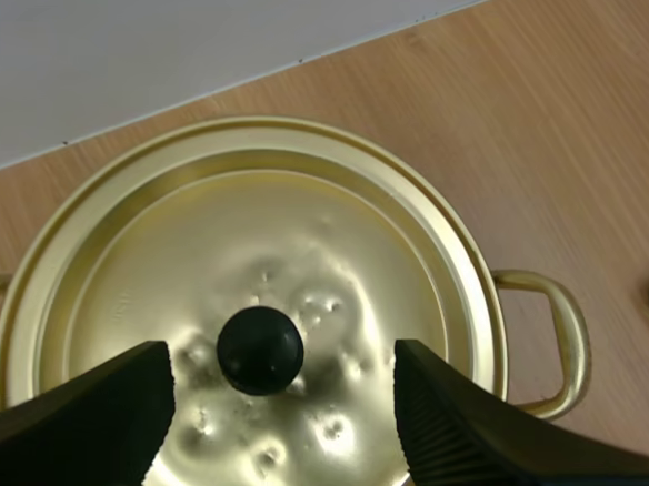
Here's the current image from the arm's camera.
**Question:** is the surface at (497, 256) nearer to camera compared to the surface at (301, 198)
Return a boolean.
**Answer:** False

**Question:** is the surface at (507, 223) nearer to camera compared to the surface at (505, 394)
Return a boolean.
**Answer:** False

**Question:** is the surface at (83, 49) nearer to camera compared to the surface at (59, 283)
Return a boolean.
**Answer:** False

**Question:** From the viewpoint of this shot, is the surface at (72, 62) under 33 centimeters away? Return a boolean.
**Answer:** True

